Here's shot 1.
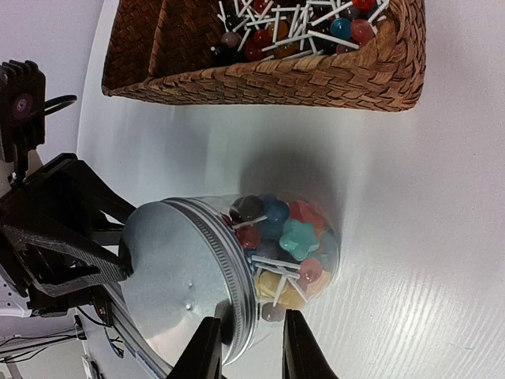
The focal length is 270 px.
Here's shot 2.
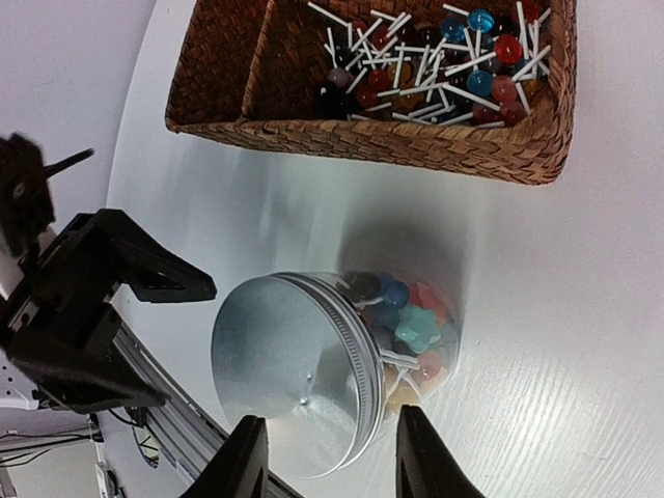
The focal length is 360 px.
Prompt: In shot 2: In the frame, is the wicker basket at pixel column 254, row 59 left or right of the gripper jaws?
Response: left

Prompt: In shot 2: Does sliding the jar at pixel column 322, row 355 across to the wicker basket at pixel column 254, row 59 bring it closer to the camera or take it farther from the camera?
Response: farther

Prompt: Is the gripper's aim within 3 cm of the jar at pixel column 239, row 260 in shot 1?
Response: yep

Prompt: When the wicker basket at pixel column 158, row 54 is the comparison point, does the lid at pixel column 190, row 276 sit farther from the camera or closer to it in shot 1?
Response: closer

